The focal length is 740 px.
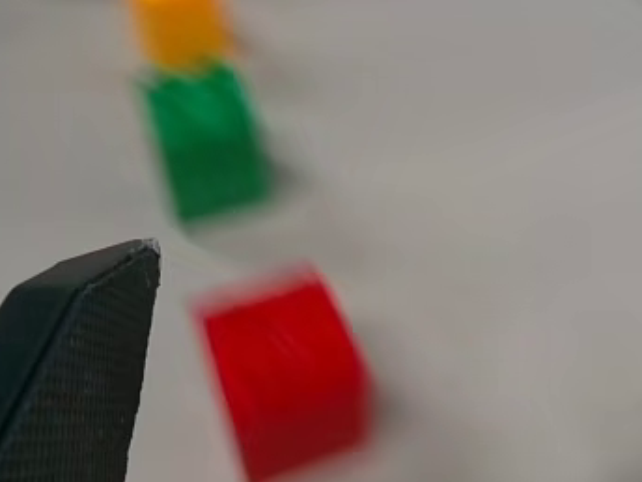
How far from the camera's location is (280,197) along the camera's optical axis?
0.244 metres

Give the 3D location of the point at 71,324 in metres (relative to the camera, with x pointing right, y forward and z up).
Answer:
(-0.024, 0.072, -0.008)

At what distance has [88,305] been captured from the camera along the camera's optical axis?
0.249 ft

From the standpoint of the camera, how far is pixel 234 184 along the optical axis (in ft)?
0.723

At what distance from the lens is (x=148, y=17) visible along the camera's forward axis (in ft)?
0.815

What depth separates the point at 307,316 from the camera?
0.158m

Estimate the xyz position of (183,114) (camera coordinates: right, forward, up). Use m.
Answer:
(-0.039, 0.210, 0.036)

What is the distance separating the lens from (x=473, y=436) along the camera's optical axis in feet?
0.591

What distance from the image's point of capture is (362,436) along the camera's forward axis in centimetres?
16.5

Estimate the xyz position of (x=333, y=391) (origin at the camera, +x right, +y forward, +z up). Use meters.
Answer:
(0.003, 0.151, -0.030)

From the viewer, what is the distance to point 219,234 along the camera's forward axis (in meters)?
0.235

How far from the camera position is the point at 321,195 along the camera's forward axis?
24.4 centimetres
